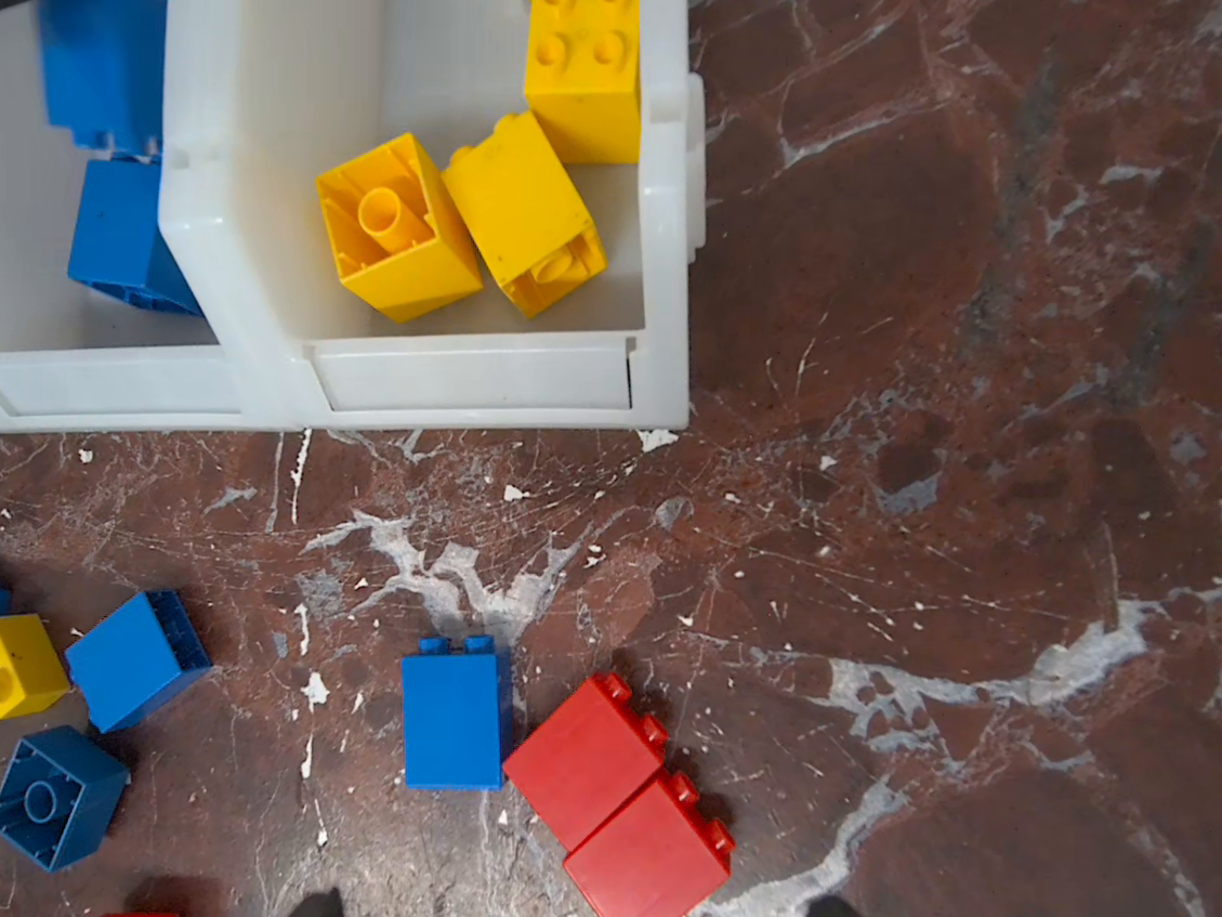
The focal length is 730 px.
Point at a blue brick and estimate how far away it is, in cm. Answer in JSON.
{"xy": [139, 656], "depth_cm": 25.3}
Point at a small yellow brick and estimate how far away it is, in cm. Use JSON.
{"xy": [586, 7], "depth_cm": 20.1}
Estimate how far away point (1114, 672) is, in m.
0.202
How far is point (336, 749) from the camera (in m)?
0.252
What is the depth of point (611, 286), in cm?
23.6
